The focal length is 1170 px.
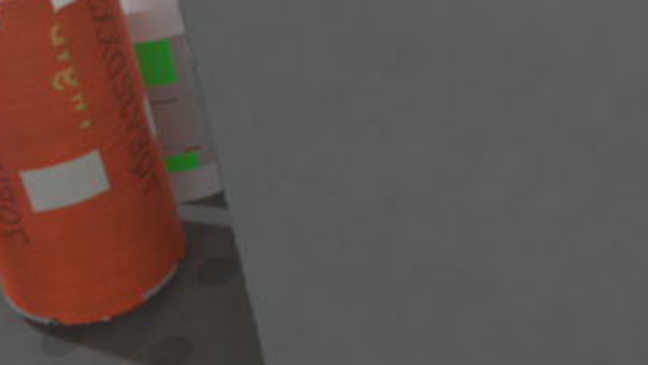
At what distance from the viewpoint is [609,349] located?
29.7 cm

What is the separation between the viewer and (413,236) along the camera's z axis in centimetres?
28.3

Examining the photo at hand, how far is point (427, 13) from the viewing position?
0.243 meters

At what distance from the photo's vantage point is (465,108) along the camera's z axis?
0.257m

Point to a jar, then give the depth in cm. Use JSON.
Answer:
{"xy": [33, 83], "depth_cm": 36.9}

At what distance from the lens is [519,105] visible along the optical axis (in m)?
0.254

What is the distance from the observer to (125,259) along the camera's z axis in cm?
41.9

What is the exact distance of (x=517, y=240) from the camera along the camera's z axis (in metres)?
0.279

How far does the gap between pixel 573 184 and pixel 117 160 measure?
18.3 cm

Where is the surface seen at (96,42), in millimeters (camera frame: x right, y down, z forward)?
(-70, -44, 376)

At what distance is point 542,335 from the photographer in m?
0.297

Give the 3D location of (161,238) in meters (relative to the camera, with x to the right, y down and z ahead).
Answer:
(-0.057, 0.019, 0.430)
